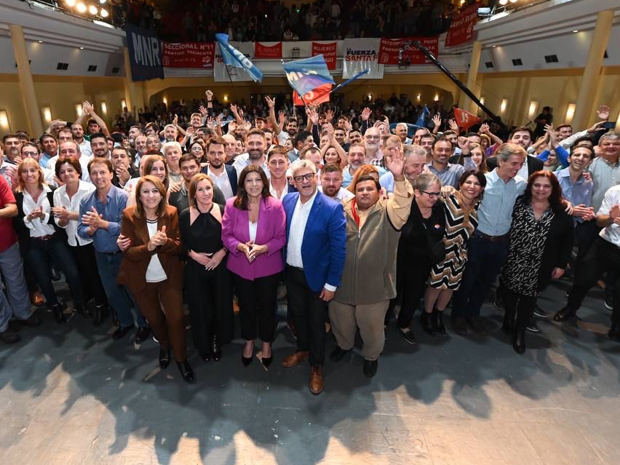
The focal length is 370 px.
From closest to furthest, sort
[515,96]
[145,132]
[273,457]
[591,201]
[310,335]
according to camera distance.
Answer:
[273,457] → [310,335] → [591,201] → [145,132] → [515,96]

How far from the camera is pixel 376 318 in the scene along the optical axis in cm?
309

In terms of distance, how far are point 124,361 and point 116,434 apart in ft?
2.55

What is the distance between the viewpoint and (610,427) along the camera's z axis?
9.70ft

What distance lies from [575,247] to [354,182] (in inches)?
181

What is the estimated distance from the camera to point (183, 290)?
3.04 meters

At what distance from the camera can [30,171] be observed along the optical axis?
10.0 feet

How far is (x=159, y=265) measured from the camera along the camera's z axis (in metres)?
2.82

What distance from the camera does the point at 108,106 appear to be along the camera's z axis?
13.7 metres

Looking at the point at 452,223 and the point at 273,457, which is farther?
the point at 452,223

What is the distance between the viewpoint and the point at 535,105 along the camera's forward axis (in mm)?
11555

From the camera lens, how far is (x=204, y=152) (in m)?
4.80

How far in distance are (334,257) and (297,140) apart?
10.3ft

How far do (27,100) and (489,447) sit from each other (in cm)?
1133

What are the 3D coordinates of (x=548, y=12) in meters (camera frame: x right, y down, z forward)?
(5.53, -5.23, 9.09)

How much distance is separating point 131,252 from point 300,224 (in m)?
1.31

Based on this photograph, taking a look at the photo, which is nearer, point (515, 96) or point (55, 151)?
point (55, 151)

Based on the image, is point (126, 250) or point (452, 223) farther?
point (452, 223)

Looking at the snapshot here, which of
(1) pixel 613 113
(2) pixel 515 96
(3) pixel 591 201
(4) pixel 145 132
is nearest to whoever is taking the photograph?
(3) pixel 591 201

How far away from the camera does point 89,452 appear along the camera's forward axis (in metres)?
2.45

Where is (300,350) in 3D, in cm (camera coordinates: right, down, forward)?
(-12, 104, 336)

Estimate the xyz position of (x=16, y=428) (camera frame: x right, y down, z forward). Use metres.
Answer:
(-2.18, 1.44, 2.55)

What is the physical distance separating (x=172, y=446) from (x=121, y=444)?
0.37m
